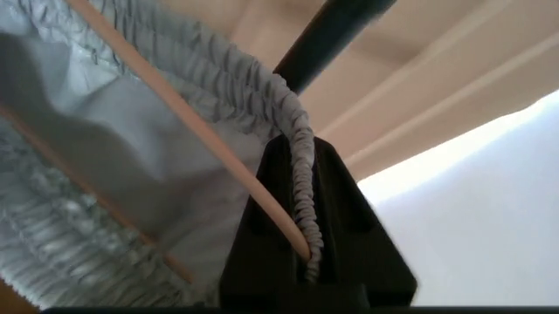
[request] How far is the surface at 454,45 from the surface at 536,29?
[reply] 0.116 m.
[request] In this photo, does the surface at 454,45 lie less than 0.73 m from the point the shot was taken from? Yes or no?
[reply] Yes.
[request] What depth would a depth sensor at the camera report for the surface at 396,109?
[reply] 0.652 m.
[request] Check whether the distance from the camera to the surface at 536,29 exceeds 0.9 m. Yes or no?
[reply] No.
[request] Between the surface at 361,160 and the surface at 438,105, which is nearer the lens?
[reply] The surface at 438,105.
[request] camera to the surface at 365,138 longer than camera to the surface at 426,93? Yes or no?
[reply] Yes.
